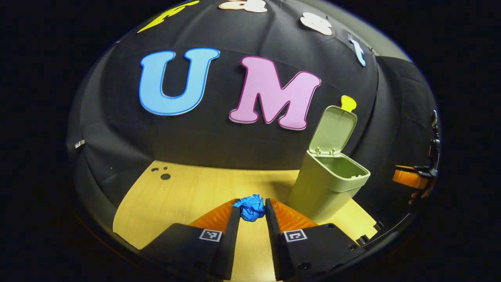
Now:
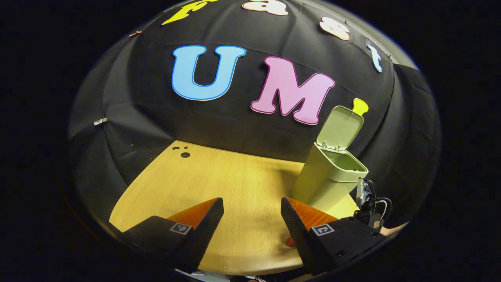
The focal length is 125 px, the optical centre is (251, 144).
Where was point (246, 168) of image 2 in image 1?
[234, 185]
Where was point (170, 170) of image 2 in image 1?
[152, 196]
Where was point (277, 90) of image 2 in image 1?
[258, 94]
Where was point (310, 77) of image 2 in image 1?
[294, 77]
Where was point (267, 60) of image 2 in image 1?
[244, 61]
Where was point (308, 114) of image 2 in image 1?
[295, 119]
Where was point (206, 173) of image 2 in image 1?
[190, 196]
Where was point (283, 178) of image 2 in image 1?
[276, 191]
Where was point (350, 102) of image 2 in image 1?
[338, 101]
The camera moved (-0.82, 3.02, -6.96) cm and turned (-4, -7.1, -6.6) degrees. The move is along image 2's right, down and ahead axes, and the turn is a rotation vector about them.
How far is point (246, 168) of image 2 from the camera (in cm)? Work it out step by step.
Match in image 1: (234, 185)
Lens distortion: too large to triangulate
Depth ~ 64.9 cm
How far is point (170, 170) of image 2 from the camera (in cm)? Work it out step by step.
Match in image 1: (152, 196)
Lens distortion: too large to triangulate
Depth ~ 48.7 cm
